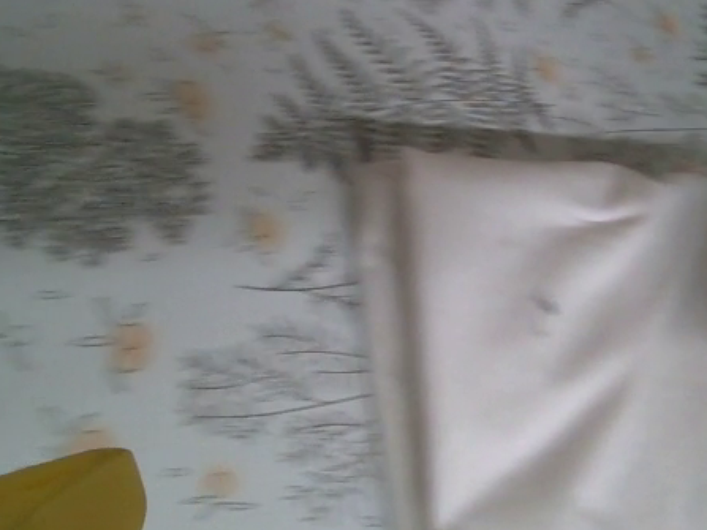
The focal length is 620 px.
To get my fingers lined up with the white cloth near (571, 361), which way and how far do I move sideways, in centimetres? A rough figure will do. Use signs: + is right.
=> 5
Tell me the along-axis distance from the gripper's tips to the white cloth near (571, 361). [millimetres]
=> 135
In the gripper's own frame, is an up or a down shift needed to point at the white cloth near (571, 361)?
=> down
